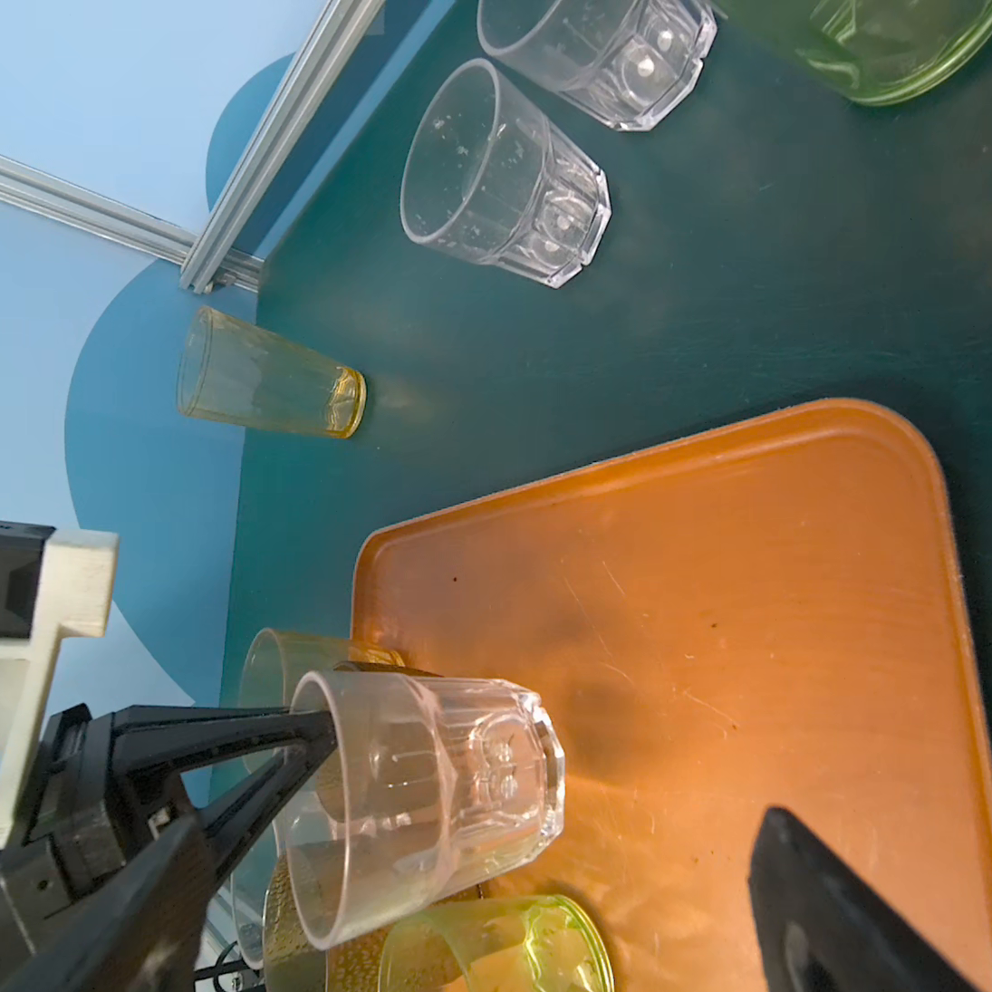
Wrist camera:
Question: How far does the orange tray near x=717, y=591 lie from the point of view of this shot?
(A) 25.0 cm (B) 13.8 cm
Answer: (A)

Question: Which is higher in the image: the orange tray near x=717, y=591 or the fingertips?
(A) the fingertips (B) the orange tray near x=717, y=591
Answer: (B)

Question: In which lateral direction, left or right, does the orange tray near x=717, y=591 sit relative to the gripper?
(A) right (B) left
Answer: (A)

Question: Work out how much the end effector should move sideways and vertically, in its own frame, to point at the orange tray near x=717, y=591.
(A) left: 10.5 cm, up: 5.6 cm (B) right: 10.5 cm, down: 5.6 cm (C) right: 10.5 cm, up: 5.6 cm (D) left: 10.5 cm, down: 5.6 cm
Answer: (B)

